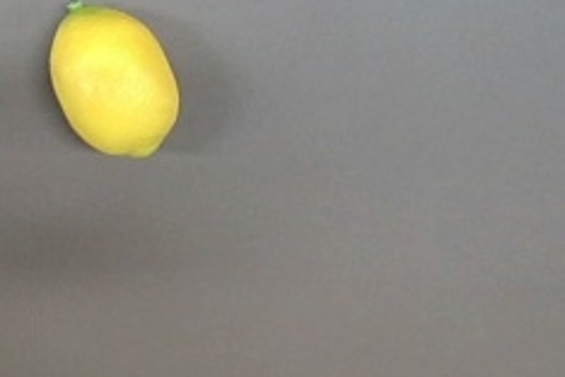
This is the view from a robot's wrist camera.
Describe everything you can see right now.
I see a single yellow lemon with a bit of green at its stem end, near the upper left of my view. It rests on a plain grey surface and casts a soft shadow. The rest of the surface is empty.
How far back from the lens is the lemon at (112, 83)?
51.3 cm
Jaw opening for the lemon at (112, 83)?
7.7 cm
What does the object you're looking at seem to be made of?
Real fruit, or possibly moulded plastic.
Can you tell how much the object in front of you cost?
No, I can't tell its price from what I see.
